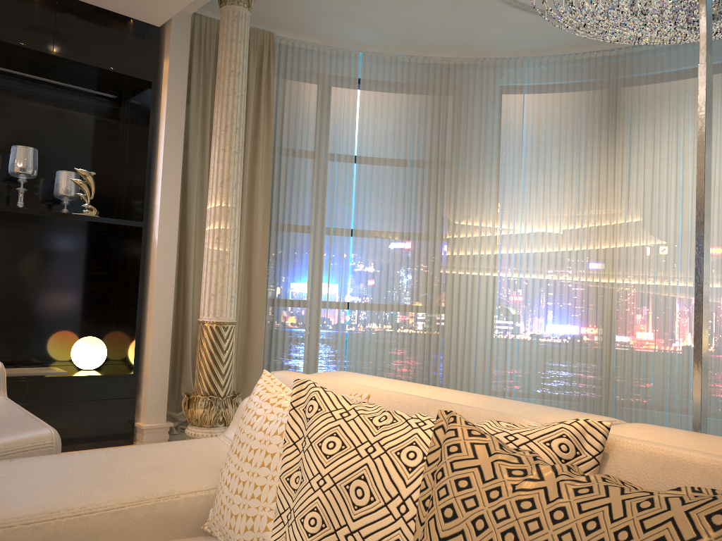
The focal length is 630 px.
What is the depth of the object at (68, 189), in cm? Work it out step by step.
Edges: (66, 170), (66, 212)
Actual span: about 27.3 cm
Span in pixels = 212 - 170 = 42 px
Depth = focal length * actual span / span in pixels = 630 * 27.3 / 42 = 409.5 cm
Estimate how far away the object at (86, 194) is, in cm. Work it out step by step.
Edges: (83, 169), (86, 215)
Actual span: about 28.5 cm
Span in pixels = sqrt((86 - 83)^2 + (215 - 169)^2) = 46 px
Depth = focal length * actual span / span in pixels = 630 * 28.5 / 46 = 390.3 cm
